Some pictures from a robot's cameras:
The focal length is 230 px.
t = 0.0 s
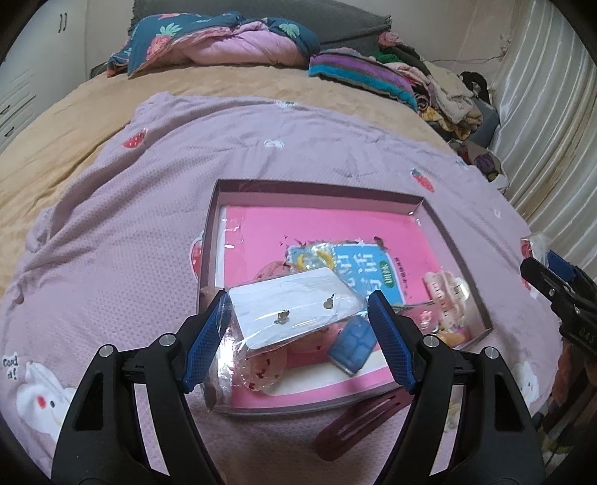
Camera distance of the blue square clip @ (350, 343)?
166mm

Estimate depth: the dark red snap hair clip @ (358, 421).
143mm

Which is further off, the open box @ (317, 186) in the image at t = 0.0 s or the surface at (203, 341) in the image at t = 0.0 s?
the open box @ (317, 186) in the image at t = 0.0 s

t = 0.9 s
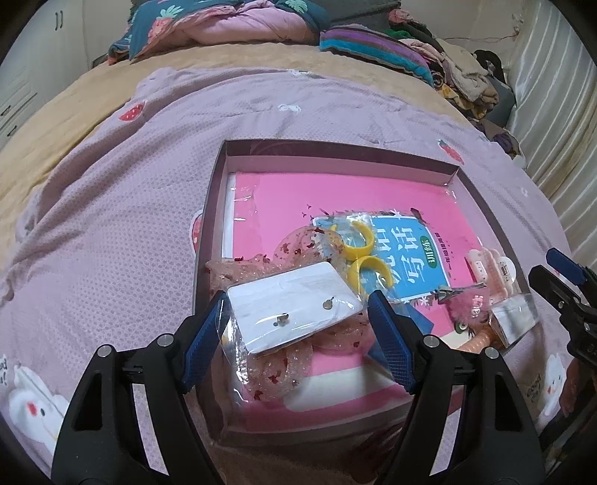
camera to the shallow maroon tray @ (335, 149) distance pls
219mm

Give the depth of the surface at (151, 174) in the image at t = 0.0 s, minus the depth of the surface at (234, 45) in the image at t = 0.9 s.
-458mm

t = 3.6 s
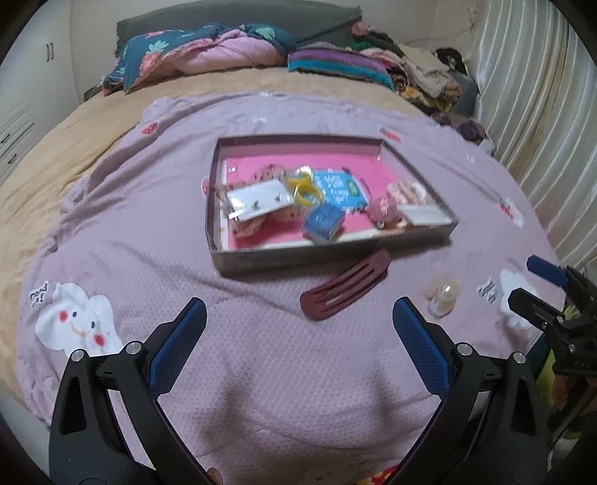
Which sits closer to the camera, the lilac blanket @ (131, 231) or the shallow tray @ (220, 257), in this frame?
the shallow tray

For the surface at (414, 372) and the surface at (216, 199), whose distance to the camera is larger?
the surface at (216, 199)

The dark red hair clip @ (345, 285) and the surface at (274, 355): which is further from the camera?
the dark red hair clip @ (345, 285)

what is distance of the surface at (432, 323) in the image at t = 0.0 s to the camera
187mm

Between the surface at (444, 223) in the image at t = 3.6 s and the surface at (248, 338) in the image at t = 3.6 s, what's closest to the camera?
the surface at (248, 338) in the image at t = 3.6 s

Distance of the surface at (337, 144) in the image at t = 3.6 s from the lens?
378mm

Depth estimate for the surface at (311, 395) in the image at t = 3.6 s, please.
150mm

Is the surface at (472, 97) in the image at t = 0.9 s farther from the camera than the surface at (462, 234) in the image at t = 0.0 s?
yes

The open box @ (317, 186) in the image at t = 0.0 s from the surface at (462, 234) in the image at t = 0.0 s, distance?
289mm

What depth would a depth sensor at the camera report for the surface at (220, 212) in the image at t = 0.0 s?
255mm

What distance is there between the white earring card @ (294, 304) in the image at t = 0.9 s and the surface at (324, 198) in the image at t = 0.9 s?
128mm

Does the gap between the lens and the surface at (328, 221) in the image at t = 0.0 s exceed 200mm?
yes

